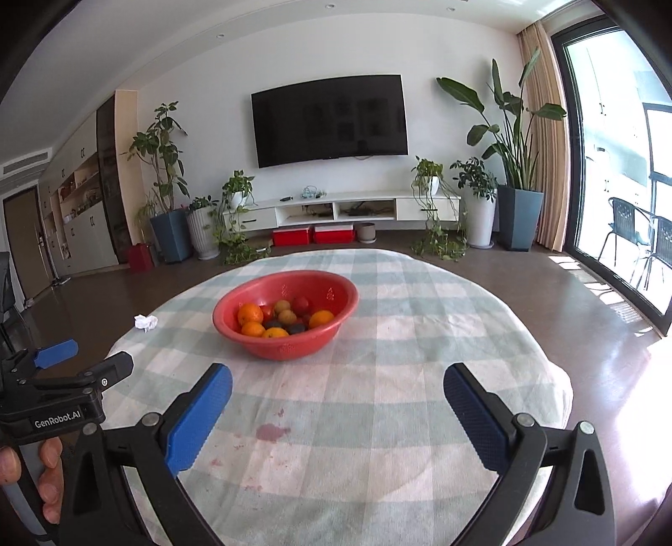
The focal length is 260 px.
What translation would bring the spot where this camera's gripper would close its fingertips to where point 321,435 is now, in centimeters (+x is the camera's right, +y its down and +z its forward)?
(-1.5, 9.5, 8.1)

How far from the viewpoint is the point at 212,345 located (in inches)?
13.54

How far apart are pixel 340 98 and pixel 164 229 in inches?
93.55

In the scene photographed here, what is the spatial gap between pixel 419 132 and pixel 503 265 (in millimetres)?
1510

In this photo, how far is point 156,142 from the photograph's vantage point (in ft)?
5.927

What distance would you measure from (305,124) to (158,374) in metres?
2.604

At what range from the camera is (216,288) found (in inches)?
20.65

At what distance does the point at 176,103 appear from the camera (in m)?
2.045

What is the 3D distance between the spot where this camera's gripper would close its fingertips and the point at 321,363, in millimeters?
179

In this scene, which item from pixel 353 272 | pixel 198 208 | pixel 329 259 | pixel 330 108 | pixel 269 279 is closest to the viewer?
pixel 269 279

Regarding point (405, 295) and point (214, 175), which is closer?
point (405, 295)

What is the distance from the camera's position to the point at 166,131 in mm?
2082

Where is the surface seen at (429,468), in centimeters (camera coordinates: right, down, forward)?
(7.6, 14.6, 16.6)

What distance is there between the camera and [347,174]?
2.468 m

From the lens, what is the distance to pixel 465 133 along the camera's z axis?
2048 millimetres

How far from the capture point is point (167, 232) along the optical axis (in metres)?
2.424

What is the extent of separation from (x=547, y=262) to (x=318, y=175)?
8.121ft

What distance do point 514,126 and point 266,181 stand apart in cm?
269.9

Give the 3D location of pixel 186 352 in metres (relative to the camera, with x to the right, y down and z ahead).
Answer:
(-0.223, 0.090, 0.328)

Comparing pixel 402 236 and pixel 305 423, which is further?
pixel 402 236

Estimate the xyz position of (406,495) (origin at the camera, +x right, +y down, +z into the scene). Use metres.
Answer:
(0.054, 0.157, 0.147)

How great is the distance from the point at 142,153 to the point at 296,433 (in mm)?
3000

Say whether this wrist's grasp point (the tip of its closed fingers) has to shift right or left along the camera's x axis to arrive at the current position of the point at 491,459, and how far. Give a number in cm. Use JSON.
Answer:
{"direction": "right", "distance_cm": 4.9}

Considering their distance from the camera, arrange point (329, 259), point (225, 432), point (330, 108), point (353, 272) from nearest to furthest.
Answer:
point (225, 432), point (353, 272), point (329, 259), point (330, 108)

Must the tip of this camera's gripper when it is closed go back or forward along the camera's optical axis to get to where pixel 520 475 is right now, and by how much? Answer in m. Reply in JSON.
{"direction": "back", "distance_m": 0.090}

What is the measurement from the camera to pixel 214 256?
105.91 inches

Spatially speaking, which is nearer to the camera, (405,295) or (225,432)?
(225,432)
